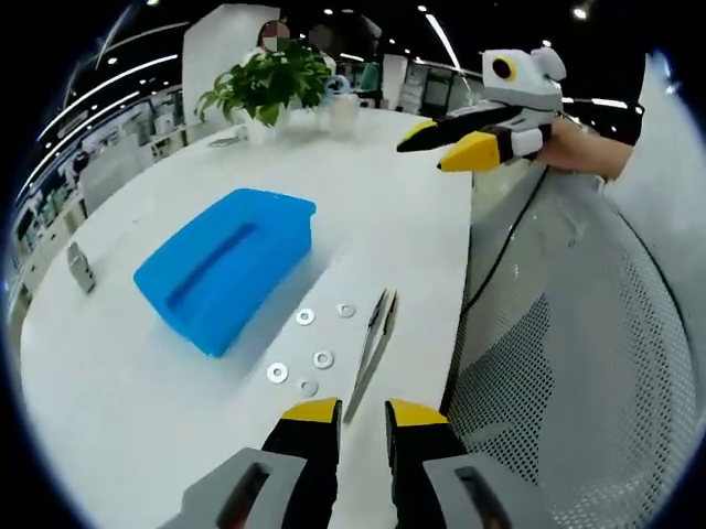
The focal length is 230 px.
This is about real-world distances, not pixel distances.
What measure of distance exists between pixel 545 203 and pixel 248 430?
367 mm

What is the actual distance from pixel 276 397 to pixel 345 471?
71mm

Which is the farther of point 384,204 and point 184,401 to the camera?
point 384,204

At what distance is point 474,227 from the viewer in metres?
0.322

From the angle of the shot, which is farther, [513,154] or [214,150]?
[214,150]

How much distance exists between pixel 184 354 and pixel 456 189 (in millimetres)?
484

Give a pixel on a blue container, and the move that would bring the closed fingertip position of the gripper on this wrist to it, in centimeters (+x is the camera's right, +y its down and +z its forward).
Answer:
(226,266), offset (-15.4, -8.0, 10.5)

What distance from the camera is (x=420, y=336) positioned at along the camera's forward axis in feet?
0.616

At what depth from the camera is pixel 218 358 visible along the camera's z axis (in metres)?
0.157

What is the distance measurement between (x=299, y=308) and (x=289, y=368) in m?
0.057

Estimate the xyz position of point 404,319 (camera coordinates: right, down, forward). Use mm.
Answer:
(33, 29, 198)

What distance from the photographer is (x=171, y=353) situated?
15.0 cm

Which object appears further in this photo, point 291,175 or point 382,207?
point 291,175

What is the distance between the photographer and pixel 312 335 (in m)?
0.181

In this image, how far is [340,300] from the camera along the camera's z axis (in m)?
0.207

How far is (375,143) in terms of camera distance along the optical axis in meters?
0.566

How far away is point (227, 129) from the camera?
0.814m

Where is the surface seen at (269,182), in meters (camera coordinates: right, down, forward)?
(-0.173, -0.186, 0.364)
